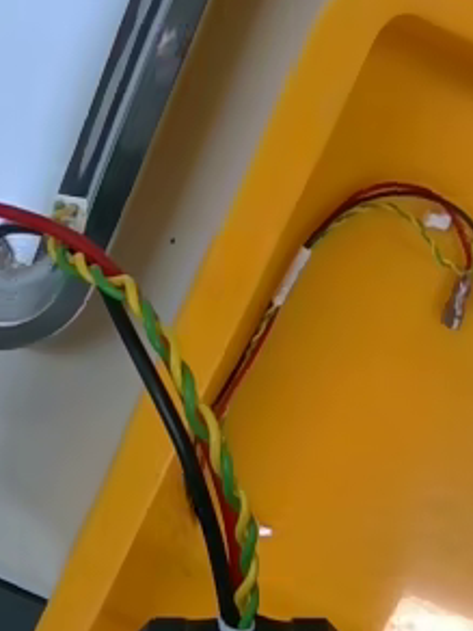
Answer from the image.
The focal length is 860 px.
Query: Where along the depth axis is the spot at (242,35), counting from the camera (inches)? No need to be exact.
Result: 11 inches
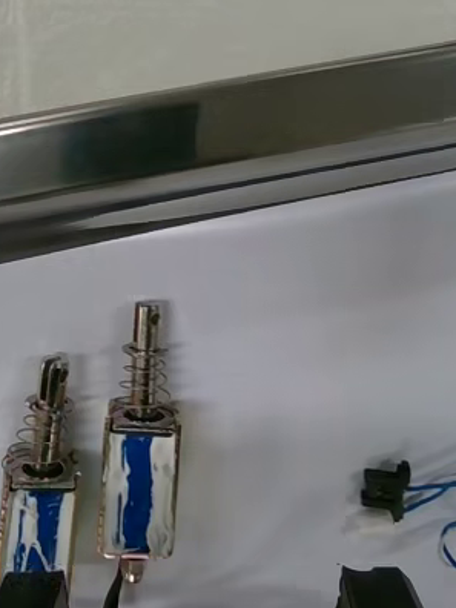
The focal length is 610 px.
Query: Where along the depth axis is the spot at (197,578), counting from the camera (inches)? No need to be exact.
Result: 6 inches
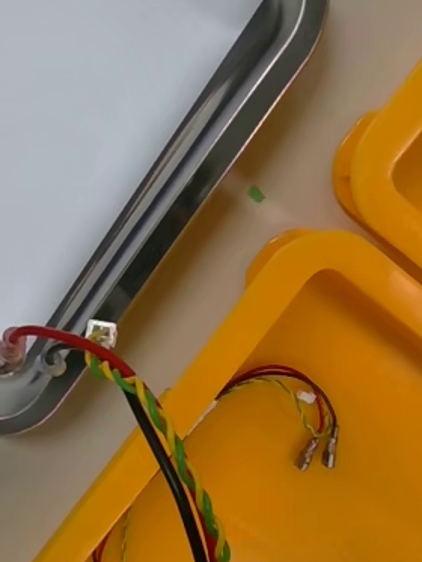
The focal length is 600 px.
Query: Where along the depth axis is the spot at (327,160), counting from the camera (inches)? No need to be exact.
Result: 11 inches
